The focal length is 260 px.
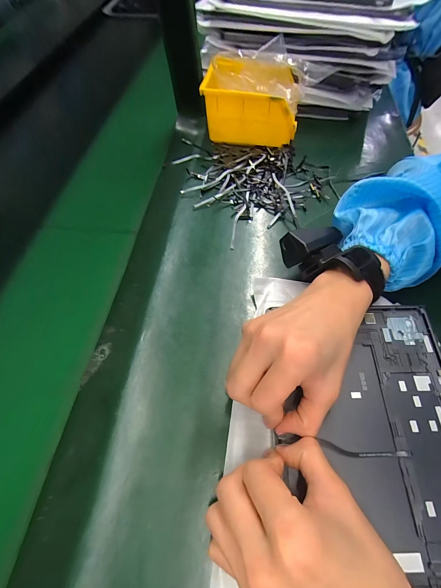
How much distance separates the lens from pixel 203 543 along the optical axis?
6.86 inches

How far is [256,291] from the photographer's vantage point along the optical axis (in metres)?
0.28

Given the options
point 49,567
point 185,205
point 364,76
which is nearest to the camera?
point 49,567

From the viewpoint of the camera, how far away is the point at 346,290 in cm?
21.8

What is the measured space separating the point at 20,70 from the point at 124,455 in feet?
4.03

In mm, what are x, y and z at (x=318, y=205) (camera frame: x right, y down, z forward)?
(138, -120, 363)

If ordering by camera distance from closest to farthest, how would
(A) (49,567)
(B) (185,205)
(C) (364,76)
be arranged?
(A) (49,567), (B) (185,205), (C) (364,76)

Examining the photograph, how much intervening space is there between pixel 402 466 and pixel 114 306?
0.993ft

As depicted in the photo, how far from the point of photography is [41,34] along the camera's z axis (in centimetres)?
95.2

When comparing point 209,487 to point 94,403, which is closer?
point 209,487

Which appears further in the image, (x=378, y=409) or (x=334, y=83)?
(x=334, y=83)

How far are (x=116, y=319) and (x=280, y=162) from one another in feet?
1.04

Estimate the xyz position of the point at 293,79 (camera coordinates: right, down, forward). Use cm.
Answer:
(11.1, -31.3, 41.0)

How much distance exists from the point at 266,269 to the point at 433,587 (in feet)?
0.96

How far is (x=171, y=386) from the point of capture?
0.783 ft

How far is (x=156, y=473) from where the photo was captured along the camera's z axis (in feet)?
0.66

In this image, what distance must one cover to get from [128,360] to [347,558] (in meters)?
0.21

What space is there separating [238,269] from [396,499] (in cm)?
25.7

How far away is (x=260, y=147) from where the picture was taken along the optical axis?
0.43 m

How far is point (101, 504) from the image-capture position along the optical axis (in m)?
0.19

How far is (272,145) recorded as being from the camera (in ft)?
1.46

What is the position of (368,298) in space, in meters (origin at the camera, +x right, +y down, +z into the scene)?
(0.132, 0.005, 0.219)

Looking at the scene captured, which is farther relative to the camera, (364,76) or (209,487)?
(364,76)
